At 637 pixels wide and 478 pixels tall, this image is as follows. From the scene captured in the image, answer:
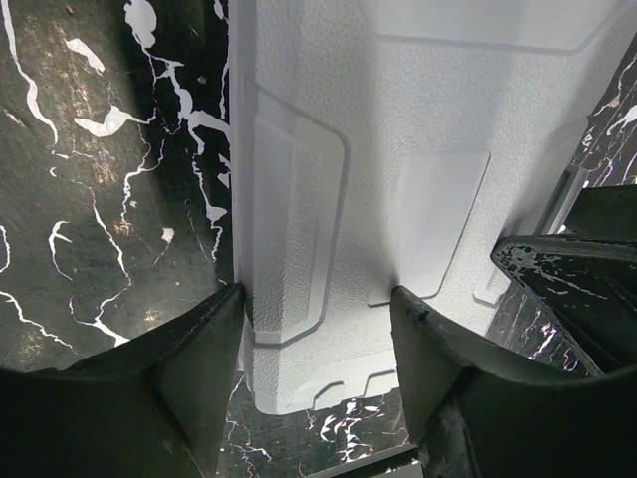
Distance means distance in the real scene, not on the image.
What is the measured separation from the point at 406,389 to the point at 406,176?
6.5 centimetres

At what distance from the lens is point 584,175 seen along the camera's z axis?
0.150m

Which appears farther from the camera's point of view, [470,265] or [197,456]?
[470,265]

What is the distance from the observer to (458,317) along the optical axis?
17.2cm

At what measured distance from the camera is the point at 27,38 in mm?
109

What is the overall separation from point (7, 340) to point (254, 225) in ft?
0.423

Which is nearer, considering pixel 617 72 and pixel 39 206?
pixel 39 206

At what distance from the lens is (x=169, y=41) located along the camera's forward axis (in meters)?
0.120

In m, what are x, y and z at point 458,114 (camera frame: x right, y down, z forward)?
(0.039, -0.037, 0.110)

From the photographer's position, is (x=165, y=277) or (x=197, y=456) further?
(x=165, y=277)

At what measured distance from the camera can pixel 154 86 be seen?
0.126 m

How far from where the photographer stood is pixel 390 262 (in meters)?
0.137

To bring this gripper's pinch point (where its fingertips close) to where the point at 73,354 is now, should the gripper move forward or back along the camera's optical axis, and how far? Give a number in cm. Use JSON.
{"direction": "forward", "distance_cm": 2.7}

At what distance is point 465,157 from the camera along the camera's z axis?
12.0cm

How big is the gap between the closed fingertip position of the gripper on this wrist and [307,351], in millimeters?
24

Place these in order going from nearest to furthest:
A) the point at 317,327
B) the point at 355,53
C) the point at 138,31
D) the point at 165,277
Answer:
the point at 355,53, the point at 138,31, the point at 317,327, the point at 165,277

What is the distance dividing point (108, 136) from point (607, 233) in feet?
0.678

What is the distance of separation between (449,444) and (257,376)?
92 millimetres

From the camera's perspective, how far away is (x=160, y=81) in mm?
125

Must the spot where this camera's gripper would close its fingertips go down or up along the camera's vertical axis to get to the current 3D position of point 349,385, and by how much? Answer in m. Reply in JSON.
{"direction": "down", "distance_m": 0.047}

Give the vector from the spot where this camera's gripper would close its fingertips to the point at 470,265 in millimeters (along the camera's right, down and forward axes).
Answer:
(61, -10, 4)

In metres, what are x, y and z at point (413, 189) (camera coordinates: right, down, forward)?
(0.029, -0.016, 0.121)

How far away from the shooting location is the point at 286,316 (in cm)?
13.8

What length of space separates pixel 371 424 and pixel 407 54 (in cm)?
28.5

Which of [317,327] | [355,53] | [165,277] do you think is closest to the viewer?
[355,53]

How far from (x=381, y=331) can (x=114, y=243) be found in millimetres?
113

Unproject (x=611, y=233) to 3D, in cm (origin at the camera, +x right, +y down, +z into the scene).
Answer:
(13.0, -0.4, 17.1)
